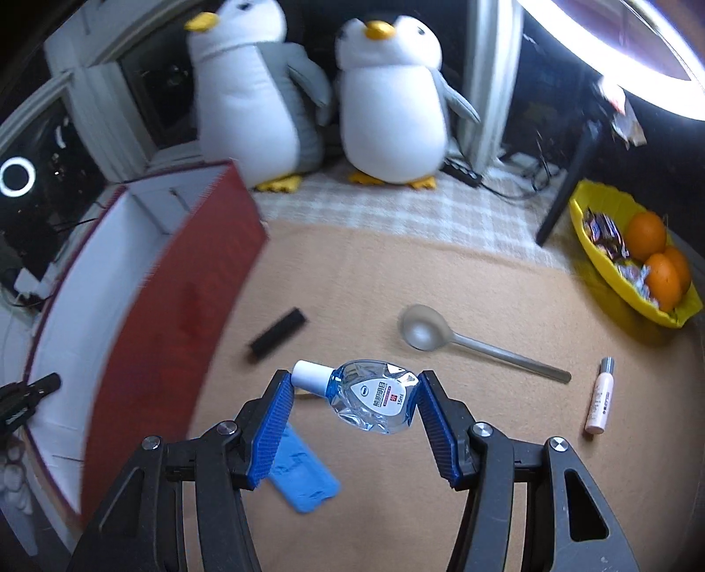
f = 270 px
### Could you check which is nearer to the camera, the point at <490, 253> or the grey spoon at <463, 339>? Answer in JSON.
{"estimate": "grey spoon at <463, 339>"}

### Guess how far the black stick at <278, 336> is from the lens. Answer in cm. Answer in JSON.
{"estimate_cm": 21.1}

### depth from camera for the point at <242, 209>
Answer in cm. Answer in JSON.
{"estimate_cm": 21.8}

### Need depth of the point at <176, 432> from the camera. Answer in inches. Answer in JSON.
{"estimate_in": 6.7}

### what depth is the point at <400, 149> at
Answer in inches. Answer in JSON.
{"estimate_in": 9.9}

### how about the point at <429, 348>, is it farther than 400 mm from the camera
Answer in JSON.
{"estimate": false}

